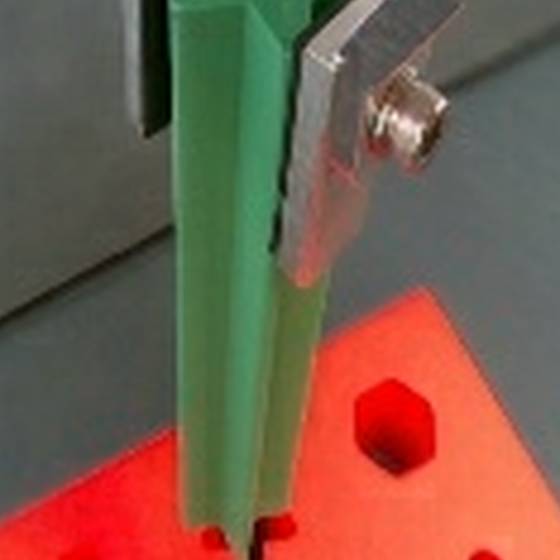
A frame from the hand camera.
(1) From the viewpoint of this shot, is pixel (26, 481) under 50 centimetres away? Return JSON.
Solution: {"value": true}
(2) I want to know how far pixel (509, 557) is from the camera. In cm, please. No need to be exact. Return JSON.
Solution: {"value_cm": 30}
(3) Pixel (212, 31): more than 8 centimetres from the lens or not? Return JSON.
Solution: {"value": true}
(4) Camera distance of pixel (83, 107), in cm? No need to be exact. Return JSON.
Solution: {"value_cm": 40}
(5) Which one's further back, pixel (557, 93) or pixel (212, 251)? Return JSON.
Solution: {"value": "pixel (557, 93)"}
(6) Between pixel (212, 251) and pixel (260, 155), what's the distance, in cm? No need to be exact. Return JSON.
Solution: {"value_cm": 3}
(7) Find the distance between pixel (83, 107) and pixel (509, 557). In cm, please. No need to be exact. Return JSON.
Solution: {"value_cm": 27}
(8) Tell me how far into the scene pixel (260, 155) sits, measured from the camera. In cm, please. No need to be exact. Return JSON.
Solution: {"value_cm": 13}
